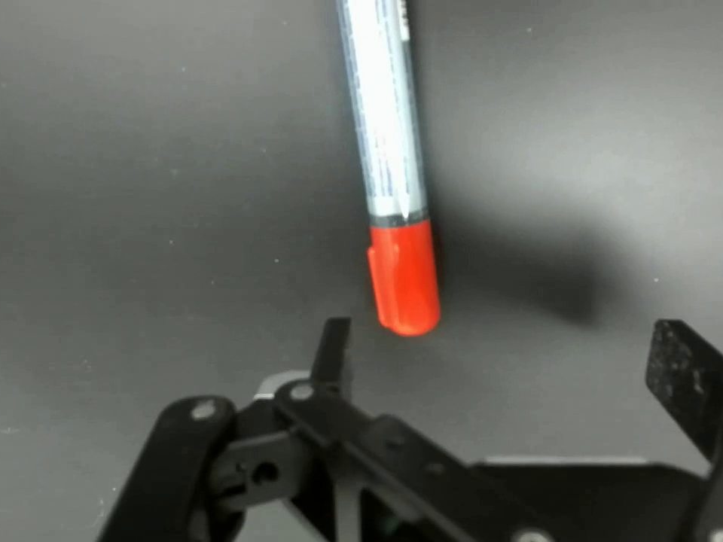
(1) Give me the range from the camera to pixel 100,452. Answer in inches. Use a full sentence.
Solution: From the lens, pixel 100,452 is about 8.4 inches away.
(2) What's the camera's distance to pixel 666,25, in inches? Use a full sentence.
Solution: The range from the camera to pixel 666,25 is 6.0 inches.
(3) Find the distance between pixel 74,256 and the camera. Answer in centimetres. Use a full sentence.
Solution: The camera sees pixel 74,256 at a depth of 18.8 centimetres.
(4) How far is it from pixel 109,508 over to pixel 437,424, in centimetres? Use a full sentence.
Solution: A string stretched from pixel 109,508 to pixel 437,424 would measure 13.3 centimetres.
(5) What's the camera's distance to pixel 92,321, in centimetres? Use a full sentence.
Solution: The z-distance from the camera to pixel 92,321 is 19.6 centimetres.
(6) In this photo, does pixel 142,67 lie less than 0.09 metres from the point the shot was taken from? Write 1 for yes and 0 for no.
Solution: 0
